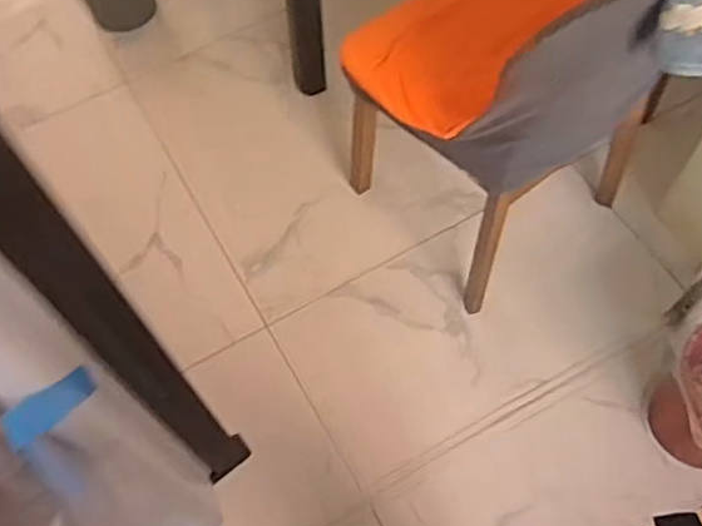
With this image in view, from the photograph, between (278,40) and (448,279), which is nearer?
(448,279)

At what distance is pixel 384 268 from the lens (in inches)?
64.23

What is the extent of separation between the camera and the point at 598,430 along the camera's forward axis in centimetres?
140.5

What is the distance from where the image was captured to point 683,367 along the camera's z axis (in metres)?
1.270

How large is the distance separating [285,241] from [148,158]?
0.407 metres

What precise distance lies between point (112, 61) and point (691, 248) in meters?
1.482

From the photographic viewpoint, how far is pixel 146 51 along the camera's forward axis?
1928mm

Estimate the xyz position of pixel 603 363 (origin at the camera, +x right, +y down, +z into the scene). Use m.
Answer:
(0.505, 0.203, 1.470)

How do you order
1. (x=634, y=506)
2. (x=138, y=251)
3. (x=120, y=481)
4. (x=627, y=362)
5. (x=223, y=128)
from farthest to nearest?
(x=223, y=128) > (x=138, y=251) > (x=627, y=362) > (x=634, y=506) > (x=120, y=481)

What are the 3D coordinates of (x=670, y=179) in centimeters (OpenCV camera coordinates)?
(70.5, -18.4, 163.5)

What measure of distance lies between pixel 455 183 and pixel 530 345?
405 millimetres

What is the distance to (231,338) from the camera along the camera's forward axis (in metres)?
1.540

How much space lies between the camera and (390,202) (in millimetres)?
1710

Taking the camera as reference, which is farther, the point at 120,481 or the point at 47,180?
the point at 47,180

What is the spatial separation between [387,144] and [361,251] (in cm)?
25.9

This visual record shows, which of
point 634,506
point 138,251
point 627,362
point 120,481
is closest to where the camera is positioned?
point 120,481

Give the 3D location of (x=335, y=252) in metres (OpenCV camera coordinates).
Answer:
(-0.038, -0.024, 1.666)

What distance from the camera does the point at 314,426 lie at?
4.714 feet

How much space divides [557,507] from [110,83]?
1.445 meters

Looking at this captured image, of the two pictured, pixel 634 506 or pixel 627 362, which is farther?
pixel 627 362

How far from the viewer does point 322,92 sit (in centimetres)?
184.2

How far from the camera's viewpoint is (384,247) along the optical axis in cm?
165.5

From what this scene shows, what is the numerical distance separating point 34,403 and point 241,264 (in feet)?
4.546
